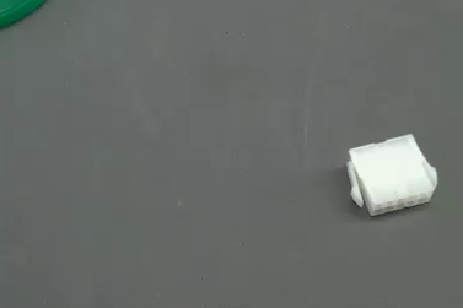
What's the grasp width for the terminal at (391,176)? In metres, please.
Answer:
about 0.030 metres
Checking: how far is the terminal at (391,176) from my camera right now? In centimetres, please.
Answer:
about 28.1 centimetres
